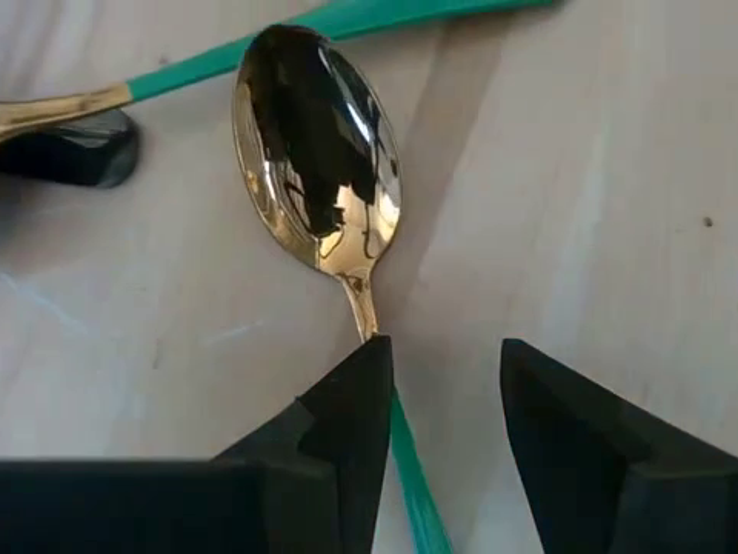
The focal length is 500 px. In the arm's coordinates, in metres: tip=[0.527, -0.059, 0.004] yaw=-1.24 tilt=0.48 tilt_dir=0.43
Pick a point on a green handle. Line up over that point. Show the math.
Green handle: at (411, 468)
Where the gripper would land: (448, 357)
Gap right in the picture ≈ -0.009 m
Gap up in the picture ≈ -0.024 m
Picture right, in the arm's axes = (cos(yaw), sin(yaw)) = (cos(-1.24), sin(-1.24)) = (0.325, -0.946)
Picture up, in the arm's axes = (-sin(yaw), cos(yaw)) = (0.946, 0.325)
Move = gap right * picture right + gap up * picture up = -0.009 * (0.325, -0.946) + (-0.024) * (0.946, 0.325) = (-0.026, 0.001) m
Target = tip + move = (0.527, -0.059) + (-0.026, 0.001) = (0.501, -0.058) m
Distance to move = sqrt((-0.026)^2 + 0.001^2) = 0.026 m
Lined up before the move (within 0.02 m)? 0.026 >= 0.02, so no
